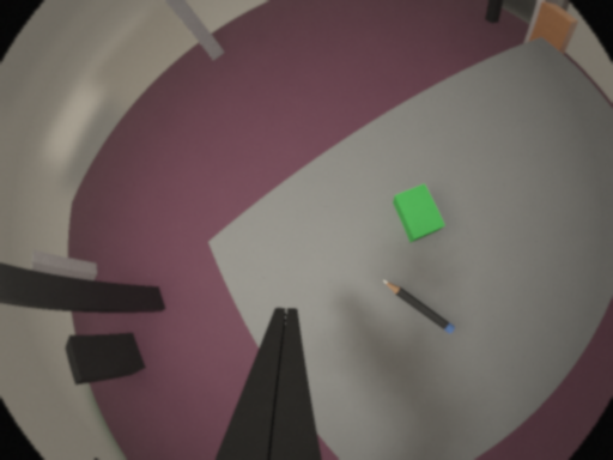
In the plane at right angles to the fingers, the tool must move to align with the block by 13 cm to the right and 4 cm up.
The depth of the block is 20 cm.
Distance from the fingertips to the pencil: 15 cm.
